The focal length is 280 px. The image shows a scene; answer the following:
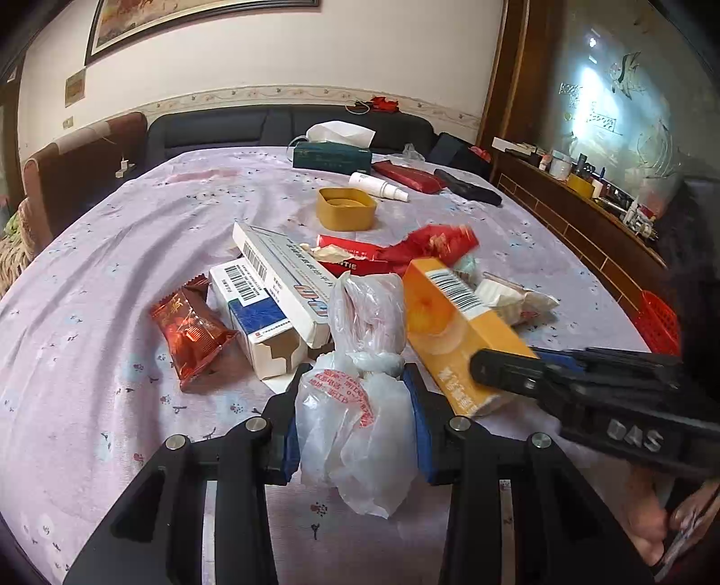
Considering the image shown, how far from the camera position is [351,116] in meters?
1.30

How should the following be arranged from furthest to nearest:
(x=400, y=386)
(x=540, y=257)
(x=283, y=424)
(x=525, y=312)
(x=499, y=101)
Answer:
(x=499, y=101)
(x=540, y=257)
(x=525, y=312)
(x=400, y=386)
(x=283, y=424)

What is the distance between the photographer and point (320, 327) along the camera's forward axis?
128 mm

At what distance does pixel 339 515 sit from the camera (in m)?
0.10

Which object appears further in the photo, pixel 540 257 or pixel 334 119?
pixel 334 119

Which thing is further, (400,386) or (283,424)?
(400,386)

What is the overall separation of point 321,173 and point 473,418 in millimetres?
440

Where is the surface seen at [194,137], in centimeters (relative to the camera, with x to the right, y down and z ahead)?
(-95.0, -93.7, 119.2)

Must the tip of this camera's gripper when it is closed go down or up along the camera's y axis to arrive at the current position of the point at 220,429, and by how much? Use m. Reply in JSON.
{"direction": "down", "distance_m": 0.034}

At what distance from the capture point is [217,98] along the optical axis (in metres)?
1.25

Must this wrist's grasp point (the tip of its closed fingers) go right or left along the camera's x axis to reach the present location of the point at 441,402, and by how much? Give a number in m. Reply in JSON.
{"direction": "right", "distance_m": 0.029}

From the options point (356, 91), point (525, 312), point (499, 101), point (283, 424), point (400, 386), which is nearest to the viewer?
point (283, 424)

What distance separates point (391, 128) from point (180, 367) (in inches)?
63.16

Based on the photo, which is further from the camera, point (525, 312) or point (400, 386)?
point (525, 312)

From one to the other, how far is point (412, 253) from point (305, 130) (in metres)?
1.44

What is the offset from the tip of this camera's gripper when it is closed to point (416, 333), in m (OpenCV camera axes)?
(0.038, -0.013, 0.047)

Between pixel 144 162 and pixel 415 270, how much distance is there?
73.29 inches

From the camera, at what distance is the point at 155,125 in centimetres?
112.1

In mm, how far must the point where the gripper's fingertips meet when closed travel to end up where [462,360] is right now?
63

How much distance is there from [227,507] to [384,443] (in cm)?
4.7

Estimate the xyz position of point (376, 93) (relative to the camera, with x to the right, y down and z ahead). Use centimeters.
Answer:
(11.3, -128.3, 137.0)

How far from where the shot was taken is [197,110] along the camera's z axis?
119.6cm

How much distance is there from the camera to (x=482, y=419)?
15.0 centimetres

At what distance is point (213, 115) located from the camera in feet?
3.88

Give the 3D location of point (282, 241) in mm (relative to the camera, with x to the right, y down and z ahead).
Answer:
(-56, -42, 195)

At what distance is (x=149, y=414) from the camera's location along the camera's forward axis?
0.366 feet

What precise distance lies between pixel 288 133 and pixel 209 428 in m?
1.54
